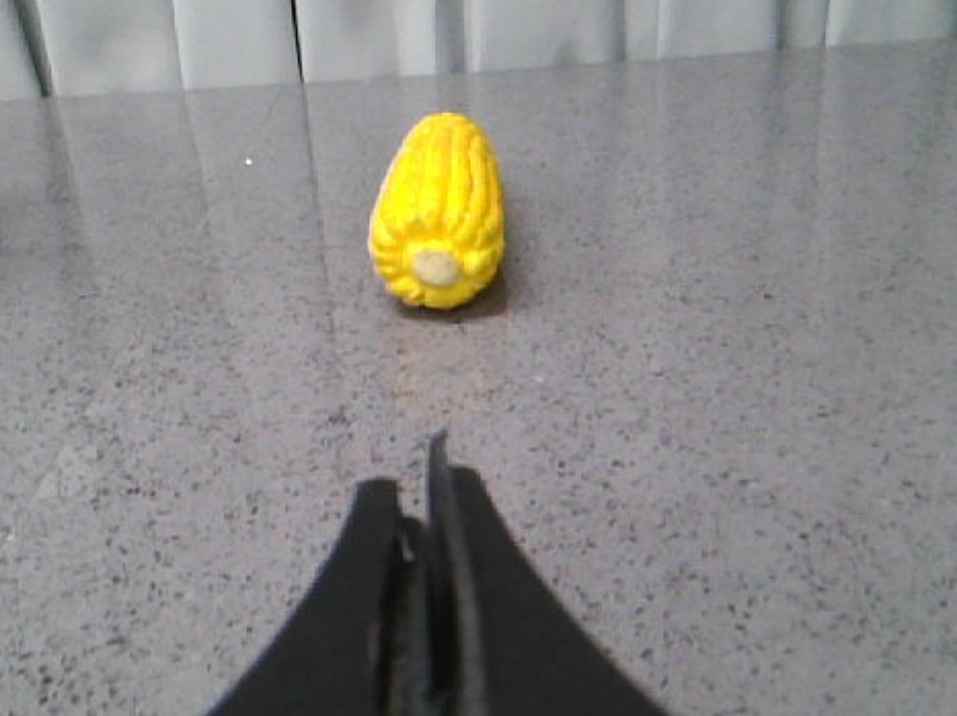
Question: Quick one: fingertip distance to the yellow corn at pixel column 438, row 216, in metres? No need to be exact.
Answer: approx 0.25 m

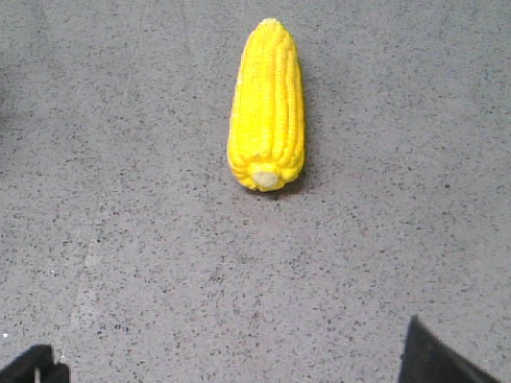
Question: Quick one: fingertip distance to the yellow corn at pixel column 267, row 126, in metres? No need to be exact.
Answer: approx 0.24 m

